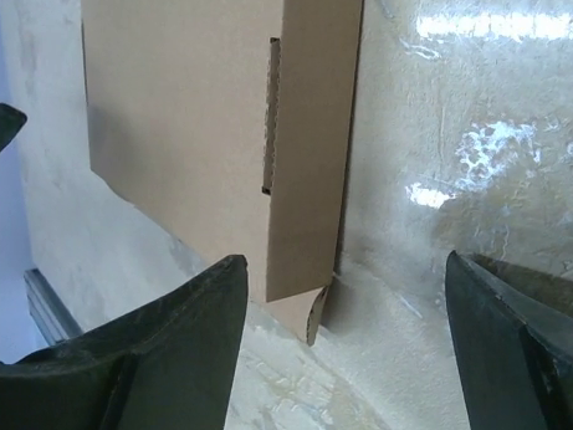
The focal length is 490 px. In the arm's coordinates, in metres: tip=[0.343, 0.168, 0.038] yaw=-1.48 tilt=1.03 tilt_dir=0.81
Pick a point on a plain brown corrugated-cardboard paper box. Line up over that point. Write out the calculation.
Plain brown corrugated-cardboard paper box: at (221, 13)
Going straight down, the gripper lands at: (402, 247)
Offset right in the image ≈ -0.053 m
Offset up in the image ≈ 0.079 m
Image right, in the arm's axes = (cos(yaw), sin(yaw)) = (cos(-1.48), sin(-1.48)) = (0.091, -0.996)
Image up, in the arm's axes = (-sin(yaw), cos(yaw)) = (0.996, 0.091)
Move = offset right * image right + offset up * image up = -0.053 * (0.091, -0.996) + 0.079 * (0.996, 0.091) = (0.074, 0.060) m
Target = tip + move = (0.343, 0.168) + (0.074, 0.060) = (0.417, 0.228) m
Distance to move = sqrt(0.074^2 + 0.060^2) = 0.095 m
Already lined up (within 0.02 m)? 0.095 >= 0.02, so no
